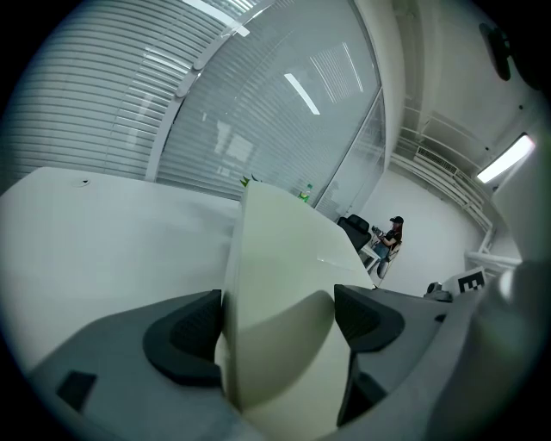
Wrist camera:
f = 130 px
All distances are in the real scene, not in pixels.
As the crow flies, point column 199, row 114 to point column 218, row 122 is 7.0 cm.
Seen from the camera, point column 343, row 177 lies at a depth of 114.7 cm.
The distance of point column 343, row 177 from point column 219, row 213 is about 119.4 cm.
